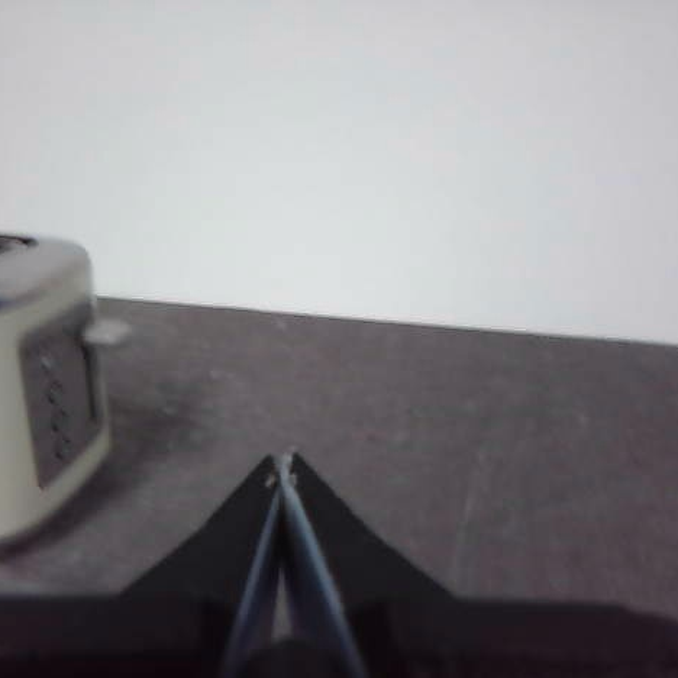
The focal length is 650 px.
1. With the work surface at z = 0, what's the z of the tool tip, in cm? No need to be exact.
22
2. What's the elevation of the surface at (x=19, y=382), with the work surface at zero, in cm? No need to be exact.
12
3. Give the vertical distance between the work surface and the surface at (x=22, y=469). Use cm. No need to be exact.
6
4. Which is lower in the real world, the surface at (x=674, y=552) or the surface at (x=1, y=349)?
surface at (x=674, y=552)
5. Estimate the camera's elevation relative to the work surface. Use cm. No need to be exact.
30
